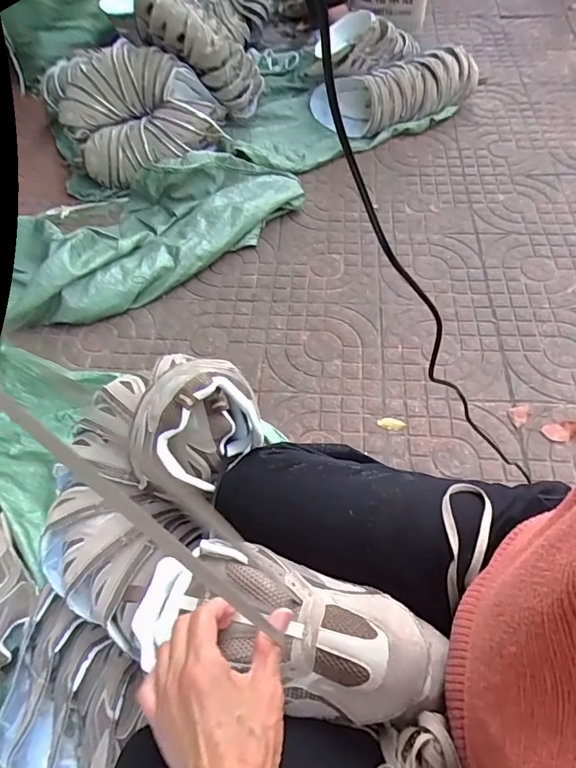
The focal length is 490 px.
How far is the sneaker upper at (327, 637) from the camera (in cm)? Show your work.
Edge pixels: (144, 592), (442, 683)
Real size ≈ 26.6 cm
Size in the image = √((442 − 144)² + (683 − 592)²) = 312 px
Distance from the camera = focal length × real size / size in the image = 490 × 26.6 / 312 = 41.8 cm
